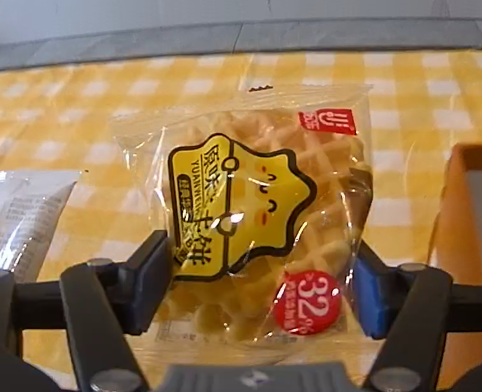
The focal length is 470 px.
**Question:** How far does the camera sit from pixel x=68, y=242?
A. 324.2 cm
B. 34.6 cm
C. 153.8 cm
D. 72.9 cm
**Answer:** B. 34.6 cm

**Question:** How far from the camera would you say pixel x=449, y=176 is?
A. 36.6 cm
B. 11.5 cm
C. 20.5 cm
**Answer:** C. 20.5 cm

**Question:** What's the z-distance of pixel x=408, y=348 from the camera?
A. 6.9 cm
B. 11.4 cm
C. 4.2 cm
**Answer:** A. 6.9 cm

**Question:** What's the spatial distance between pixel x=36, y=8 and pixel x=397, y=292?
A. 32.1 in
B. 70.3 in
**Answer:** B. 70.3 in

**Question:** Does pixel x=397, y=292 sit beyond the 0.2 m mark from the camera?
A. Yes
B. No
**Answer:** B. No

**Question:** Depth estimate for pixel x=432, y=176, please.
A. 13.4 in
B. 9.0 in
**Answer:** A. 13.4 in

